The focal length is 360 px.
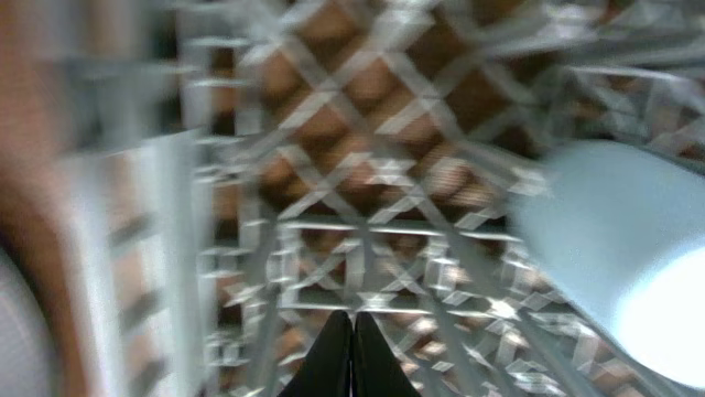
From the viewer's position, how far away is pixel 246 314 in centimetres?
23.5

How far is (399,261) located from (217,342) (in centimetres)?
13.4

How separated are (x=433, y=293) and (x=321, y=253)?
78mm

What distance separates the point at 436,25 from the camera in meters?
0.187

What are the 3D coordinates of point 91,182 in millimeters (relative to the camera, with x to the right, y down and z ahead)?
(-89, -5, 122)

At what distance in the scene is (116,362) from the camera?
143 mm

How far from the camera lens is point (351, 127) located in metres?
0.206

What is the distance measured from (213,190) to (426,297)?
148 mm

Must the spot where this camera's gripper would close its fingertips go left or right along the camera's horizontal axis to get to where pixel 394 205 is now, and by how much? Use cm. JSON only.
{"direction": "right", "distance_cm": 2.7}

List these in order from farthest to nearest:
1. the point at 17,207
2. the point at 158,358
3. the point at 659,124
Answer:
the point at 17,207 > the point at 659,124 > the point at 158,358

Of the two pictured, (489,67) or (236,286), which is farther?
(236,286)

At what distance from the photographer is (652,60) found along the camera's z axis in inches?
7.53

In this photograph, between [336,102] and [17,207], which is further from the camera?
[17,207]

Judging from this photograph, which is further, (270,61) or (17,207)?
(17,207)

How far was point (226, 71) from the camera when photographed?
0.634 ft

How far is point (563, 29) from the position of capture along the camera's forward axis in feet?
0.615

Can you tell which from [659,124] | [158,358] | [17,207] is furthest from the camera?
[17,207]

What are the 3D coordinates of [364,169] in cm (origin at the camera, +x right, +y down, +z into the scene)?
(0.9, -1.7, 21.2)

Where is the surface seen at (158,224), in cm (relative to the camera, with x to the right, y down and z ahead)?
(-8.9, 1.3, 16.6)

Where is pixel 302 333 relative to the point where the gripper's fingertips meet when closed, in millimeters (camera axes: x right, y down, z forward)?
(-31, 56, 144)

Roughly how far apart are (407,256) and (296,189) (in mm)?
79

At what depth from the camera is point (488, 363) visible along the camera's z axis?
0.814 feet

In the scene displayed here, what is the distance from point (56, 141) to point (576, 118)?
30.9 cm

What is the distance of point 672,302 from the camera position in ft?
0.389

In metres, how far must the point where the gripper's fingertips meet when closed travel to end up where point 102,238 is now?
0.098

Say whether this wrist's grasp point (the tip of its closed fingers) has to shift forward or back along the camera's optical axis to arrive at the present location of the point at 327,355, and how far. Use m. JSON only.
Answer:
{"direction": "back", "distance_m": 0.027}

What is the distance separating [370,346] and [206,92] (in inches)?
6.74
